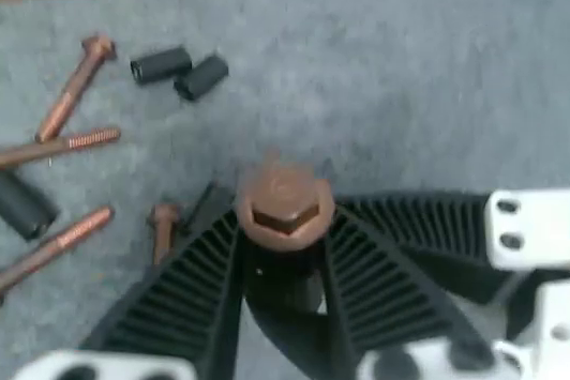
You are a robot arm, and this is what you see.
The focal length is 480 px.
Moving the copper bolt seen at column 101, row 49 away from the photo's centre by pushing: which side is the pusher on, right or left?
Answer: right
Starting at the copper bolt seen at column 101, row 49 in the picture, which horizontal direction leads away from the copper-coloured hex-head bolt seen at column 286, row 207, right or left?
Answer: left
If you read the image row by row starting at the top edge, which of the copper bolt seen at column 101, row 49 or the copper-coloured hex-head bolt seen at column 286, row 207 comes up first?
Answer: the copper bolt
